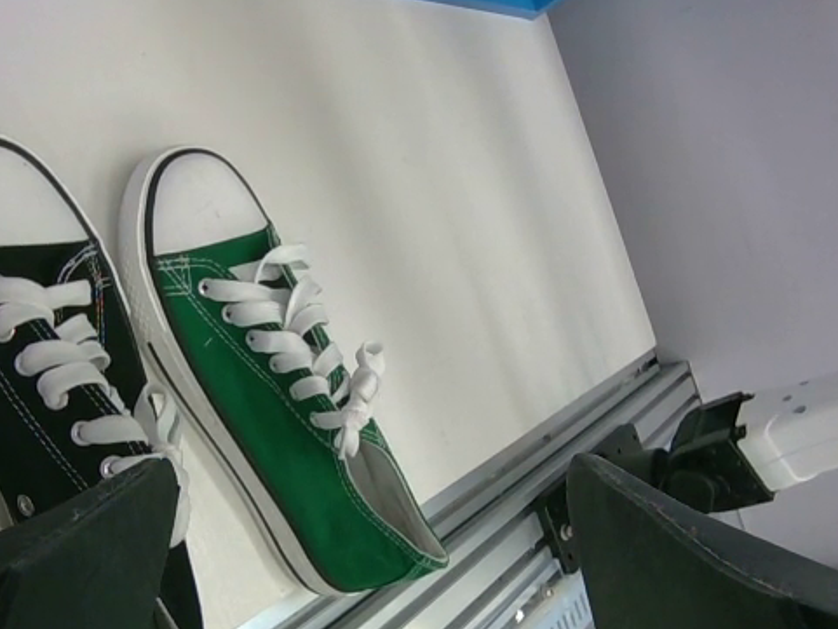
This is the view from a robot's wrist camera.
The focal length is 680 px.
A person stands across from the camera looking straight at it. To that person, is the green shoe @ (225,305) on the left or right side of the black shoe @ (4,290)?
left
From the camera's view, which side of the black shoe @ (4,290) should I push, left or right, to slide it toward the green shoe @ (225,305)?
left
